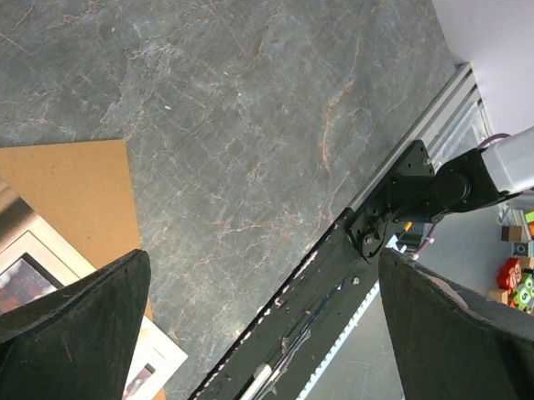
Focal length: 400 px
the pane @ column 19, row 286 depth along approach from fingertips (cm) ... 5.9
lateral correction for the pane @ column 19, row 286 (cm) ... left 17.9
